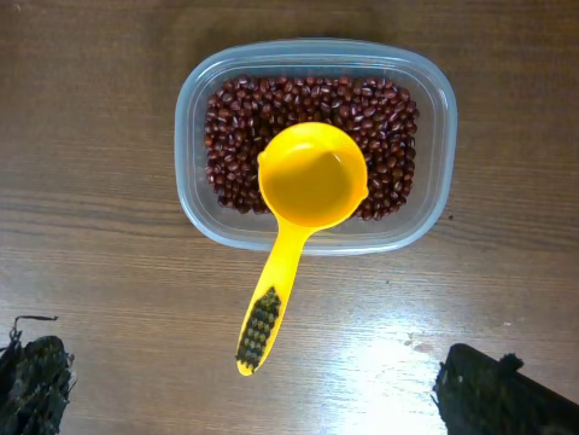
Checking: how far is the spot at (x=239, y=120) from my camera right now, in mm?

250 millimeters

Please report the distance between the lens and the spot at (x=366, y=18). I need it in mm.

282 millimeters

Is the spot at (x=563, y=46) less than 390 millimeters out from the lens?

yes

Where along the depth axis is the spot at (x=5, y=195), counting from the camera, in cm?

29.8 centimeters

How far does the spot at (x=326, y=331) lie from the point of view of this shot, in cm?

33.3 centimeters

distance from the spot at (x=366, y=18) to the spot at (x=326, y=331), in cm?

24.4 centimeters

